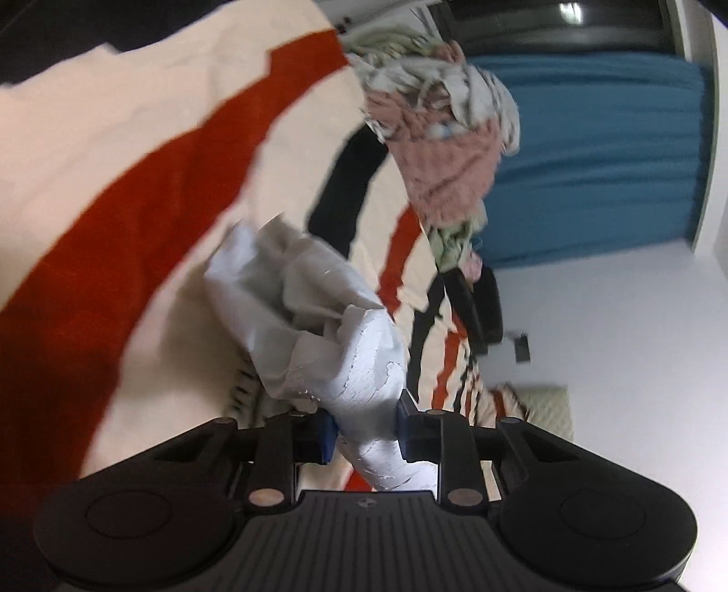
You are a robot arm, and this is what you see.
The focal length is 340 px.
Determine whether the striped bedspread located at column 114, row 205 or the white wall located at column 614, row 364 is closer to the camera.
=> the striped bedspread
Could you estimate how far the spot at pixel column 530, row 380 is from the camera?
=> 1.79 m
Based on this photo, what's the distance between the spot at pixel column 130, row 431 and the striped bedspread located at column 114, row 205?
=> 0.15 m
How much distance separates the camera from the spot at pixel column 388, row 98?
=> 1.04 m
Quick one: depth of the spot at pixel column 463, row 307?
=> 1.59 m
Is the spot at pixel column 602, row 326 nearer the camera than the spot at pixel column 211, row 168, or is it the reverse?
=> the spot at pixel column 211, row 168
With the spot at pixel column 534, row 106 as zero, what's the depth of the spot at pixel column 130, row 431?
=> -1.15 m
